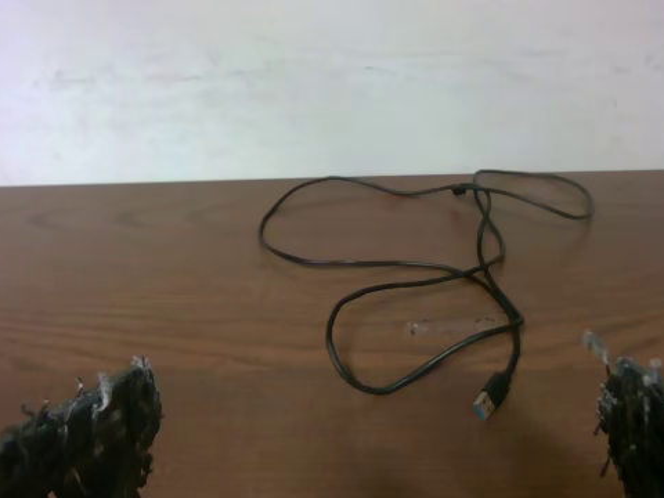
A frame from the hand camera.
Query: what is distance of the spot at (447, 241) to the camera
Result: About 45.8 centimetres
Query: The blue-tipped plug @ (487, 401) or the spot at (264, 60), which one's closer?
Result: The blue-tipped plug @ (487, 401)
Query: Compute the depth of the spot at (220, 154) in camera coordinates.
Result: About 62.1 centimetres
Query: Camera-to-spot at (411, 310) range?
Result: About 37.2 centimetres
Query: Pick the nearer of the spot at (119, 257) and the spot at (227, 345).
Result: The spot at (227, 345)
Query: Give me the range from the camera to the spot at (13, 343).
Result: About 38.6 centimetres
